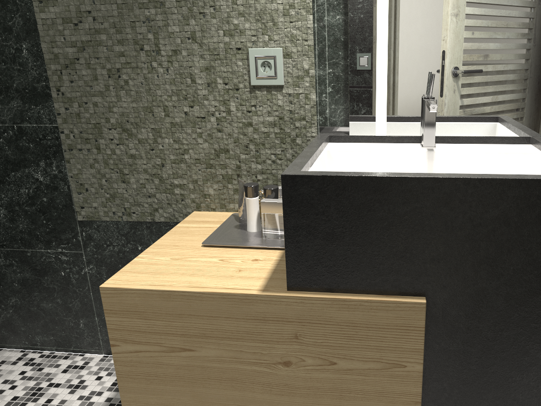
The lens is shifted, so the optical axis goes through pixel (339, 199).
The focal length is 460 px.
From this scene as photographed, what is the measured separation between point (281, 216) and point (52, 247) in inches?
716

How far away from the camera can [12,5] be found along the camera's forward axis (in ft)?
5.63

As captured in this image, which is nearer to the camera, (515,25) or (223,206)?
(515,25)

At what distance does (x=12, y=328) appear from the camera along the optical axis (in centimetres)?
218

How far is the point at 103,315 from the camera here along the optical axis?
210 cm

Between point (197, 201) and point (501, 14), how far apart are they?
1.31 meters

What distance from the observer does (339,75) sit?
1659mm

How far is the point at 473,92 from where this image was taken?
5.18 feet

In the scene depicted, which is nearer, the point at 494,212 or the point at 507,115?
the point at 494,212

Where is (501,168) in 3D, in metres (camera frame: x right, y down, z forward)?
(0.53, -0.10, 1.52)

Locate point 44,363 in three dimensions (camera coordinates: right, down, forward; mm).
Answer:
(-1352, 751, 2109)

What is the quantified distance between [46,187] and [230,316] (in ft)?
3.96

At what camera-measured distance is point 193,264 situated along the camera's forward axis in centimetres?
141

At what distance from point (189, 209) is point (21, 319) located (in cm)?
105

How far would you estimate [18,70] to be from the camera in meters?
1.79

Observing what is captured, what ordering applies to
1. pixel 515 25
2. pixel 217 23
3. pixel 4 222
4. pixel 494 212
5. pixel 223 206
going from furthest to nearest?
pixel 4 222 > pixel 223 206 > pixel 217 23 > pixel 515 25 > pixel 494 212

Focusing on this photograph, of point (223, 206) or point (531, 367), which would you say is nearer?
point (531, 367)

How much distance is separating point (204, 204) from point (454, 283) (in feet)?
3.62

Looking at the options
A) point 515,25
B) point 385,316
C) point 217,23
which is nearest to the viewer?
point 385,316

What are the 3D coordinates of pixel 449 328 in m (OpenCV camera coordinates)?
(0.29, 0.34, 1.22)

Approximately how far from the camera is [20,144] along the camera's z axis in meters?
1.88

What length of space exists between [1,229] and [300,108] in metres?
1.44

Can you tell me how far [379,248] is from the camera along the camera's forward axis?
3.85 feet
